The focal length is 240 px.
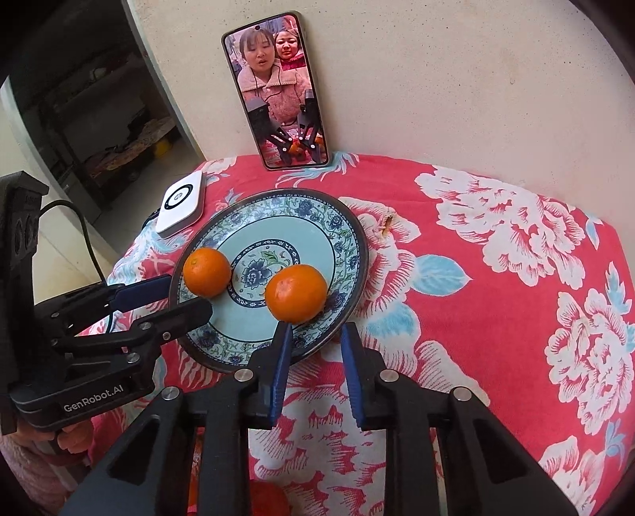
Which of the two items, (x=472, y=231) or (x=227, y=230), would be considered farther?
(x=227, y=230)

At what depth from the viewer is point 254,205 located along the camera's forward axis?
0.199m

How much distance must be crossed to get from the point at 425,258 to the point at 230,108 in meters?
0.258

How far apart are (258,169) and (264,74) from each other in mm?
112

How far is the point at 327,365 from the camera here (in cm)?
12.6

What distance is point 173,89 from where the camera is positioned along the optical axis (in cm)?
21.4

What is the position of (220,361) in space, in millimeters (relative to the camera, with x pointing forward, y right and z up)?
(131, -59, -57)

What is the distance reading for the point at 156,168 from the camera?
1925 millimetres

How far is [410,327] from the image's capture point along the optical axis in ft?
0.417

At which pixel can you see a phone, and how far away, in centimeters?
[277, 91], 17.7 centimeters

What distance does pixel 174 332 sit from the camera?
118mm

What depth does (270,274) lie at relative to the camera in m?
0.165

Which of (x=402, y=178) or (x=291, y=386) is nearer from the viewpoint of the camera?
(x=291, y=386)

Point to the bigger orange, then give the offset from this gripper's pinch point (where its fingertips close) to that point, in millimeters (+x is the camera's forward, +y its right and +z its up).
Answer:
(206, 272), offset (17, -73, 33)

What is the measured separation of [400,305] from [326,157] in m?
0.162

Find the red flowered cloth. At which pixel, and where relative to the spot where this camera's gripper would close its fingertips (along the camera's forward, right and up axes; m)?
(495, 278), offset (0.000, 0.115, 0.029)

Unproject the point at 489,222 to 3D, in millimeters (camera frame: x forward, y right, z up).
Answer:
(153, 132, 34)

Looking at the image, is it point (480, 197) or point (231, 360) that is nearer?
point (231, 360)

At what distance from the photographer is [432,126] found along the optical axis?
0.169 m

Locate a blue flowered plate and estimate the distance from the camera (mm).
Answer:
(317, 237), 171 mm

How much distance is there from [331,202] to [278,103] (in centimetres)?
11.3
